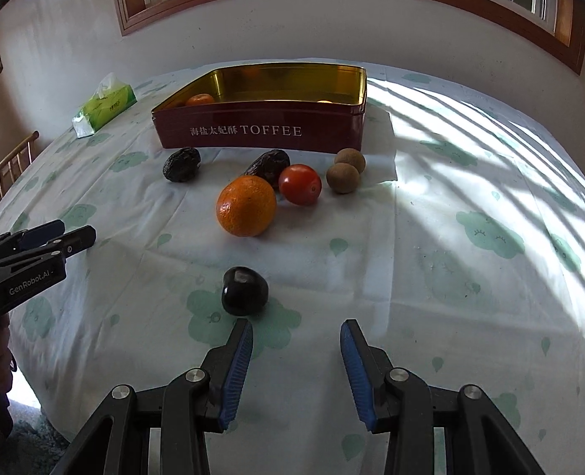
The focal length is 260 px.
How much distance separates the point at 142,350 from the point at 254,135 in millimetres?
210

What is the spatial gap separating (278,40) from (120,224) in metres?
0.697

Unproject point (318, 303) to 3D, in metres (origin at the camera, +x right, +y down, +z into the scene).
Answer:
(0.015, 0.037, 0.142)

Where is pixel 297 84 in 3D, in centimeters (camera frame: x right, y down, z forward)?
(0.8, -23.6, 34.8)

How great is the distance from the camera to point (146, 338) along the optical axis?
0.131m

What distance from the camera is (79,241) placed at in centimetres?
15.8

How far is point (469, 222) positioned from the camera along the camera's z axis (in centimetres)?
17.4

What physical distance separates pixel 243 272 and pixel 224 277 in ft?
0.036

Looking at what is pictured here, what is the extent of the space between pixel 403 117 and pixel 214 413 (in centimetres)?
35.8

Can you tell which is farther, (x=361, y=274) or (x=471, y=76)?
(x=471, y=76)

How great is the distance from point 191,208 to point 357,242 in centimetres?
13.2

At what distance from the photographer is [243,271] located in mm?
136

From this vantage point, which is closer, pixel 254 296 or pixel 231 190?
pixel 254 296

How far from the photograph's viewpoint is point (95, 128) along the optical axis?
1.240 ft

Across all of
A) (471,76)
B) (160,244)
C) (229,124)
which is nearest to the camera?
(160,244)

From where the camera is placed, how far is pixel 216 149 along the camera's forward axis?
0.838ft

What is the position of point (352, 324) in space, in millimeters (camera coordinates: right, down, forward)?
(27, 39, 109)

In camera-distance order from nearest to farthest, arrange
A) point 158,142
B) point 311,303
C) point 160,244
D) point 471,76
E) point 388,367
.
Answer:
point 388,367, point 311,303, point 160,244, point 158,142, point 471,76

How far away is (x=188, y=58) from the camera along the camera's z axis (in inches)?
26.98

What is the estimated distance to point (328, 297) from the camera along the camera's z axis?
0.143m

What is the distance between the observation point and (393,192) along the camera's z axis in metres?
0.197

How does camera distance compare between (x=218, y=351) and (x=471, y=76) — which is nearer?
(x=218, y=351)

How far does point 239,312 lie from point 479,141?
1.170 feet
